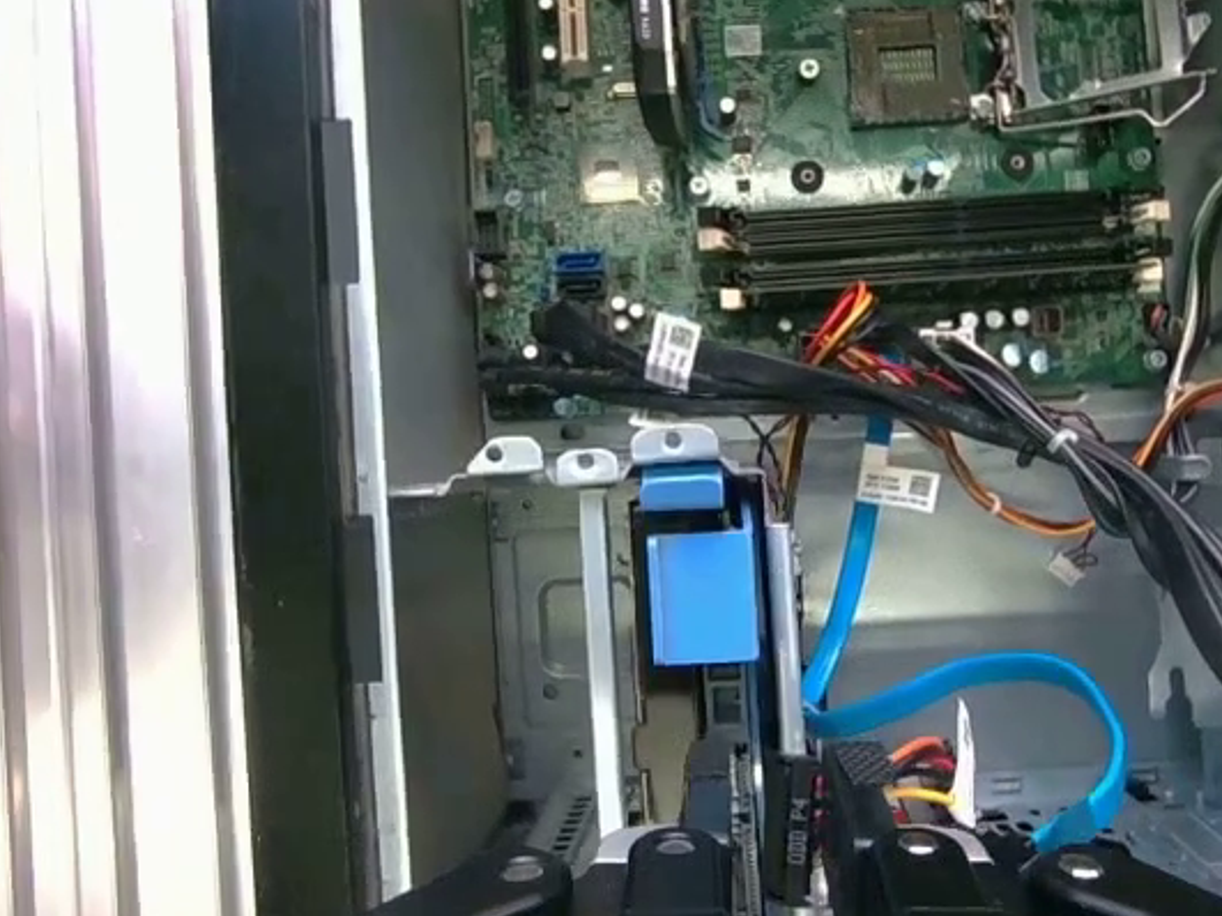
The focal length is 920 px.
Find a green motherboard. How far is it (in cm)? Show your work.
Pixel: (836, 157)
Endpoints: (472, 131), (1151, 131)
Size in the image = 1151 − 472 = 679 px
Real size ≈ 24.0 cm
Depth = focal length × real size / size in the image = 920 × 24.0 / 679 = 32.5 cm
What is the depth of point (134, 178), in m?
0.349
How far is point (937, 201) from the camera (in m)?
0.318
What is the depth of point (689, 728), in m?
0.187
